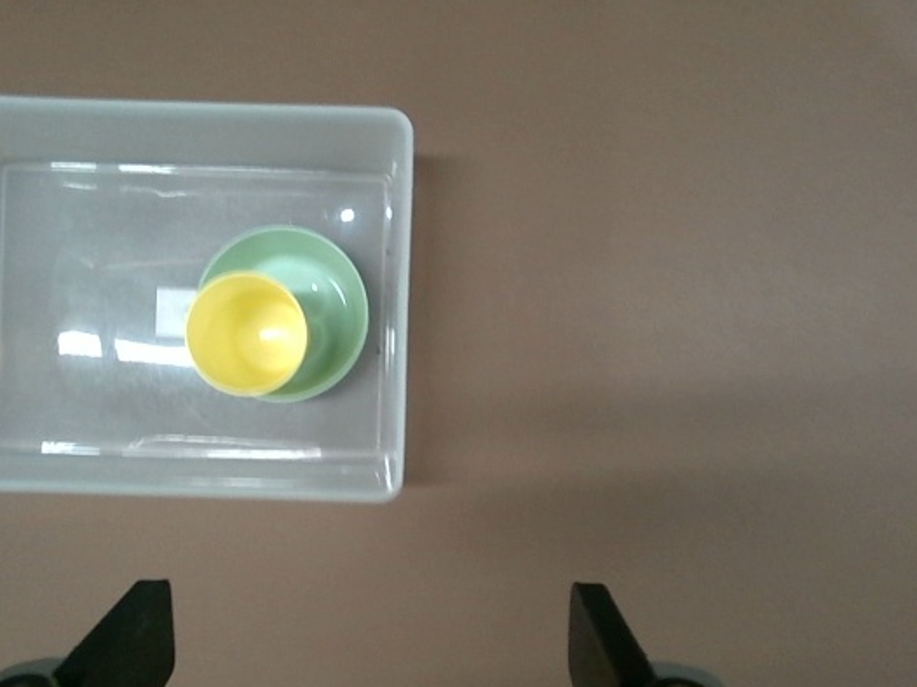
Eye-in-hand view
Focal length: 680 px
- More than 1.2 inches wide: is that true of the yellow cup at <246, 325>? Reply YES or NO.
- YES.
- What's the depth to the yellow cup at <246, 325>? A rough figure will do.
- 44 centimeters.
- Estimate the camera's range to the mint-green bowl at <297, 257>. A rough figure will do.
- 50 centimeters.
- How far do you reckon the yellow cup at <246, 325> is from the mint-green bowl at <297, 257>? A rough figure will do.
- 8 centimeters.
